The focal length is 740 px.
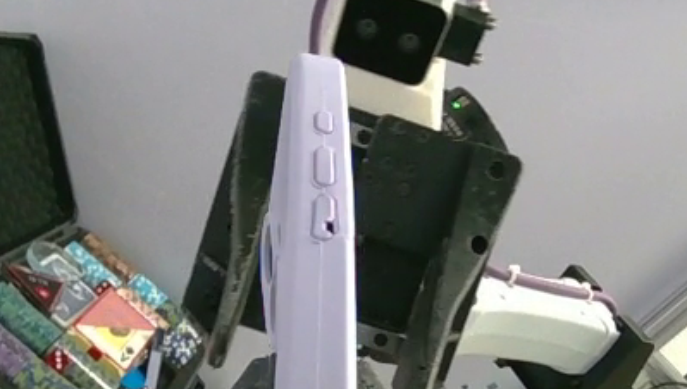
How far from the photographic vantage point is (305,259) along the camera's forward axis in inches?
4.71

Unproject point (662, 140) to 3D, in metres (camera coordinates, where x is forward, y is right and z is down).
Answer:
(0.829, 0.349, -0.058)

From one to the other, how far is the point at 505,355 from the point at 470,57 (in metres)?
0.27

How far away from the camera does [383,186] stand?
1.008ft

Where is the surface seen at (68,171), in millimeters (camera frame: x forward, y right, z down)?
(849, -316, -26)

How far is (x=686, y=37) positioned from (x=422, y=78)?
589 mm

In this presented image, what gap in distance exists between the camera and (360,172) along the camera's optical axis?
30.7 centimetres

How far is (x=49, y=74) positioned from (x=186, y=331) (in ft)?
1.07

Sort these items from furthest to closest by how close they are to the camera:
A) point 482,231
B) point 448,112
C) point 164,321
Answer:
1. point 164,321
2. point 448,112
3. point 482,231

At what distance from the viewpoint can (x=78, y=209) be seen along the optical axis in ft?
2.85

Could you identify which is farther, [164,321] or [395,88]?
[164,321]

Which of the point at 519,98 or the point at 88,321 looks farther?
the point at 519,98

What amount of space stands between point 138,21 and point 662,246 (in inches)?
25.21

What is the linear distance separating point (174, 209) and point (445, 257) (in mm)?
636

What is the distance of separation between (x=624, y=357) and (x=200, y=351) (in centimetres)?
46.1

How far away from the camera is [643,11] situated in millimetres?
800

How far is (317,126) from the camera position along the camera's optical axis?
13.6 cm

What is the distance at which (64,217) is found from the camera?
2.750 feet

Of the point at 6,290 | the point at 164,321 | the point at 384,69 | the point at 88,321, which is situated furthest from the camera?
the point at 164,321

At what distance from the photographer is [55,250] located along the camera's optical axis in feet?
2.43

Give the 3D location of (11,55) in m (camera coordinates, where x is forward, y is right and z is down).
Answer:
(0.771, -0.342, -0.141)

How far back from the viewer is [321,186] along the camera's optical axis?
0.13m

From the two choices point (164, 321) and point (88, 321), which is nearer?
point (88, 321)
